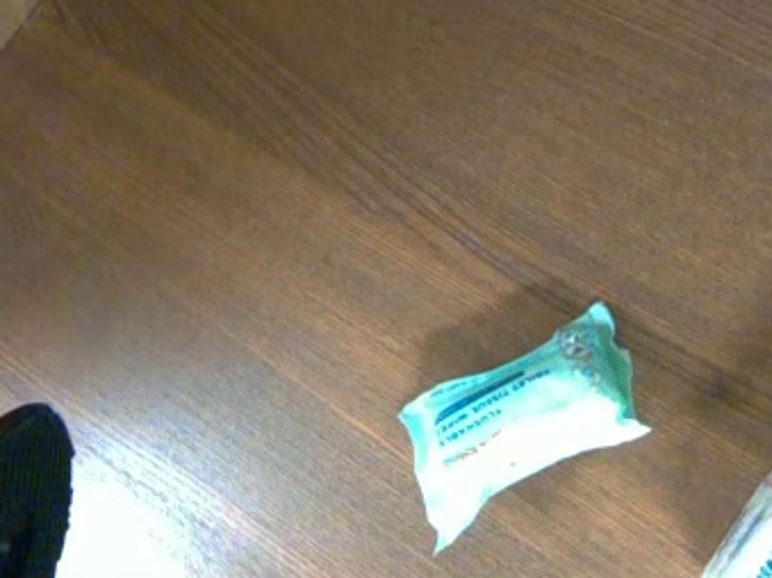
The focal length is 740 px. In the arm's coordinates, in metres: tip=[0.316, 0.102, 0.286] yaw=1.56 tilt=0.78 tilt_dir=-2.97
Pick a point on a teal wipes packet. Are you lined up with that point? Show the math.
Teal wipes packet: at (499, 422)
Going straight down, the gripper lands at: (580, 426)
Error right in the image: about -0.037 m
Error up in the image: about 0.002 m
Image right, in the arm's axes = (cos(yaw), sin(yaw)) = (cos(1.56), sin(1.56)) = (0.011, 1.000)
Image up, in the arm's axes = (-sin(yaw), cos(yaw)) = (-1.000, 0.011)
Move = error right * image right + error up * image up = -0.037 * (0.011, 1.000) + 0.002 * (-1.000, 0.011) = (-0.002, -0.037) m
New position = tip + move = (0.316, 0.102) + (-0.002, -0.037) = (0.314, 0.065) m
Length of the move = sqrt((-0.002)^2 + (-0.037)^2) = 0.037 m
Lined up (within 0.02 m)? 0.037 >= 0.02, so no
